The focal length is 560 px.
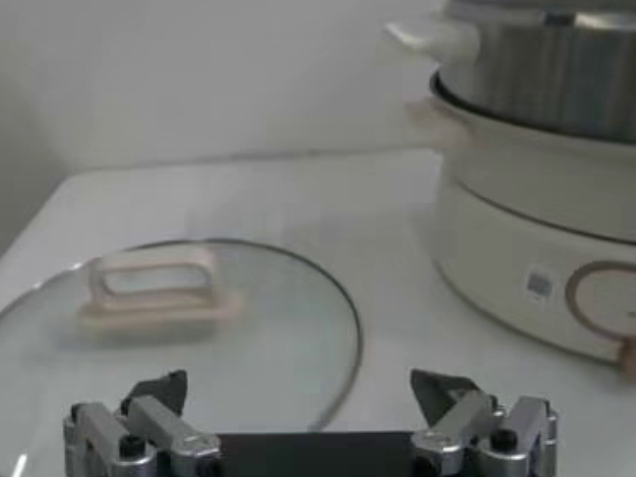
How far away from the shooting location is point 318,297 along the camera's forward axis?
1.442 feet

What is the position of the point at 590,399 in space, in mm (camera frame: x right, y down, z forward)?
(162, 96, 345)

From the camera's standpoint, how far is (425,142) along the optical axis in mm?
380

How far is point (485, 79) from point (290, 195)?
12.43 inches

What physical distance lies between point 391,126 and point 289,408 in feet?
1.544

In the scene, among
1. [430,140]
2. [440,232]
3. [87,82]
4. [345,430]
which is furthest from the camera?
[87,82]

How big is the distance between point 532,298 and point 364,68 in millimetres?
413

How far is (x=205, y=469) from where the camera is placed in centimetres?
15.1

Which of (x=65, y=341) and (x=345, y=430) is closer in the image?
(x=345, y=430)

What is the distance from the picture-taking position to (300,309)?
42.7 cm

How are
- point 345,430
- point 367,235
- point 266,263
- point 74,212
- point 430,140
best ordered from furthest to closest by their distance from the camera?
point 74,212
point 367,235
point 266,263
point 430,140
point 345,430

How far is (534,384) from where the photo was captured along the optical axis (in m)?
0.356

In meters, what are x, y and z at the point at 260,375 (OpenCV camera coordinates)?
(-0.039, 0.091, 0.367)

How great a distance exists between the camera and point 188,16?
637 mm

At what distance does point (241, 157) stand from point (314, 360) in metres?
0.407

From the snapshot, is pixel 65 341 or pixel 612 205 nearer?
pixel 612 205

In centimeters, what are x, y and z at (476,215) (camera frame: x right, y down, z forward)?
(10.6, -1.5, 38.7)

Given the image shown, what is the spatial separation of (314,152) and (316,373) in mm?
416

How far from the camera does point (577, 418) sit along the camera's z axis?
334 millimetres

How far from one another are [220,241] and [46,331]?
17.5cm

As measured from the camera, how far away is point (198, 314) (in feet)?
1.237

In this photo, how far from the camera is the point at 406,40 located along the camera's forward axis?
1.153 feet
